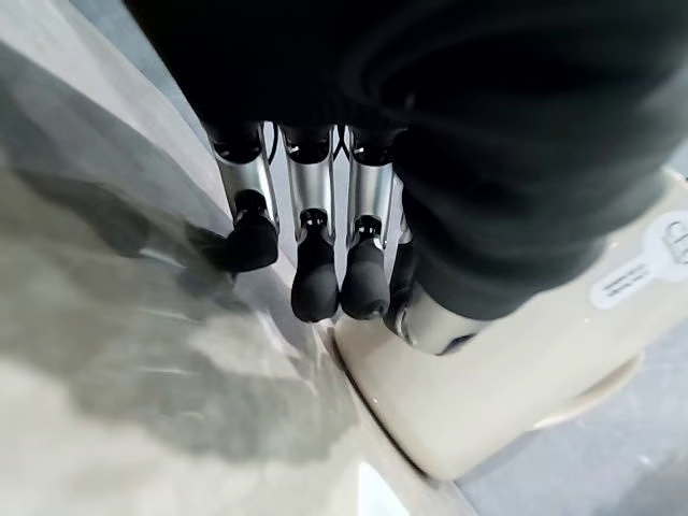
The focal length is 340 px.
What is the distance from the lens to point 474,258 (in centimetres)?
6.8

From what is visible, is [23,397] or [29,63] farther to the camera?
[29,63]

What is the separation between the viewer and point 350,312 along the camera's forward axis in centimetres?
11.6

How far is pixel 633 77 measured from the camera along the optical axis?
0.040 meters

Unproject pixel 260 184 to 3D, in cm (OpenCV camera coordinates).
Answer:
(-3.4, -3.6, 12.8)

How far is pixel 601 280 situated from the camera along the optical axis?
123mm

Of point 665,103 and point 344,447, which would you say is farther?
point 344,447

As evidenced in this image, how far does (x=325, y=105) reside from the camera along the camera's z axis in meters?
0.079

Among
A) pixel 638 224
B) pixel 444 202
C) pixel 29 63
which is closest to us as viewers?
pixel 444 202

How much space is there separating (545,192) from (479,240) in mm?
14

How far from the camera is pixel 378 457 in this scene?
0.405 ft

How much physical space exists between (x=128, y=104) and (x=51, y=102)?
37 millimetres

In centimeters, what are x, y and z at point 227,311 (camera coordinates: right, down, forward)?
(-3.4, 0.9, 9.3)

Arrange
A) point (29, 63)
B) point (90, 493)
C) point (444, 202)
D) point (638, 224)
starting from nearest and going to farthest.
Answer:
1. point (90, 493)
2. point (444, 202)
3. point (29, 63)
4. point (638, 224)

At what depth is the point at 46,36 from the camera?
0.320 ft

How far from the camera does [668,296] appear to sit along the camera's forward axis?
12.4 cm

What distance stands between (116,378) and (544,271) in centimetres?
7.6

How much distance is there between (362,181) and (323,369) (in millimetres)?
75

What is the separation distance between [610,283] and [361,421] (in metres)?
0.107

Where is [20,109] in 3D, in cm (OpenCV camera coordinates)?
(-6.7, -3.5, 6.7)

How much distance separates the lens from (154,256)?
0.259 feet

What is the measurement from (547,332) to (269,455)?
116mm
